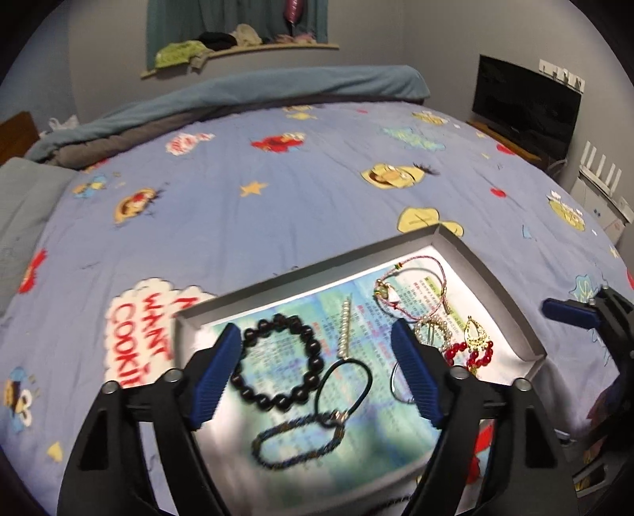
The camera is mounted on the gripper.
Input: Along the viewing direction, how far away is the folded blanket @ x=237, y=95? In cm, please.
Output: Around 71 cm
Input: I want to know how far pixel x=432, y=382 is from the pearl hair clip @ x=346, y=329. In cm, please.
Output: Around 14 cm
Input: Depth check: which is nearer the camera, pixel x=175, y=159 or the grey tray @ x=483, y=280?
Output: The grey tray @ x=483, y=280
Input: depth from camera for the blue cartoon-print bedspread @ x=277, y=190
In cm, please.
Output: Around 37 cm
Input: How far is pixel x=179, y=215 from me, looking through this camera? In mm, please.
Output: Around 339 mm
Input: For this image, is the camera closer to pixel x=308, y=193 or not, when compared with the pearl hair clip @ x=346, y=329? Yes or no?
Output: No
